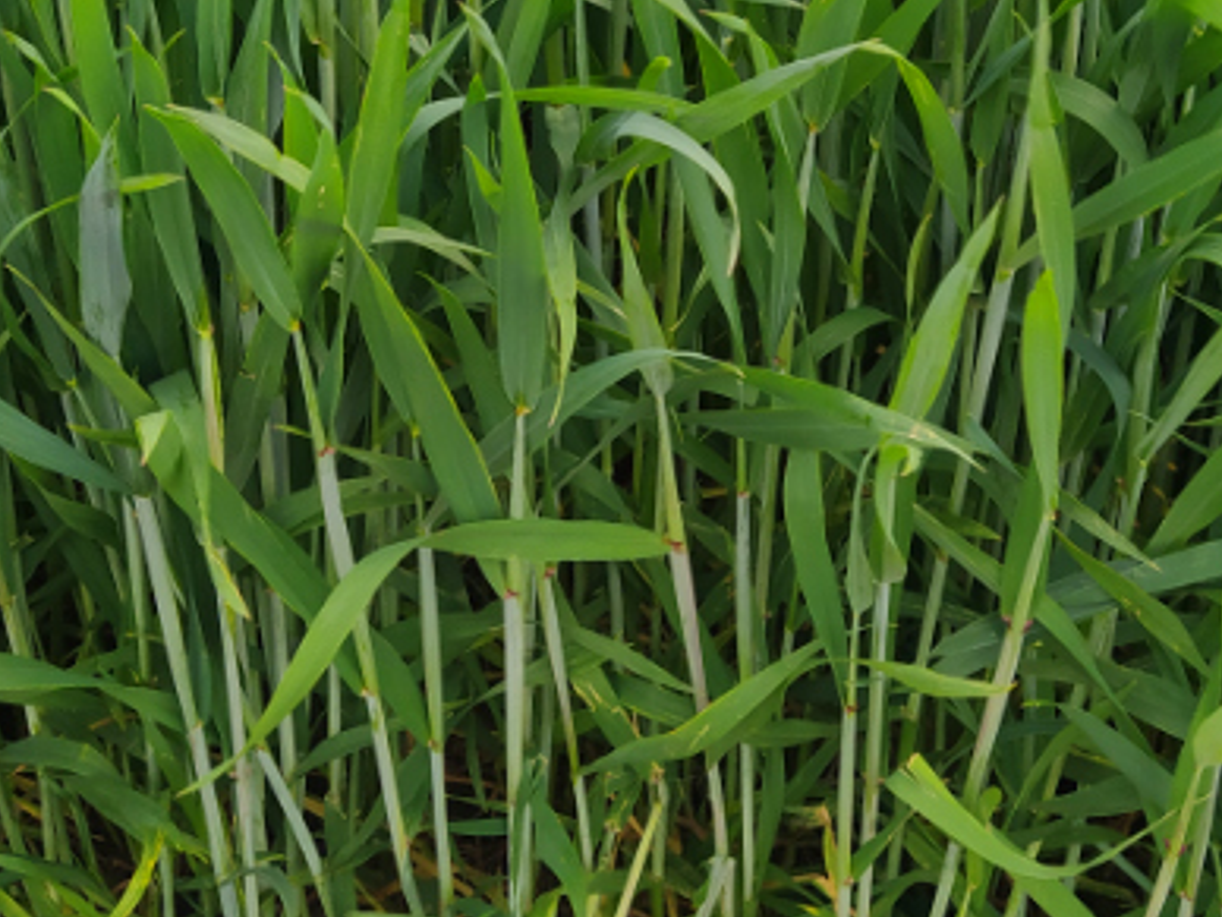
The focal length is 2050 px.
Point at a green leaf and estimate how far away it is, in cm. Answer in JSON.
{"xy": [423, 395], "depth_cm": 69.8}
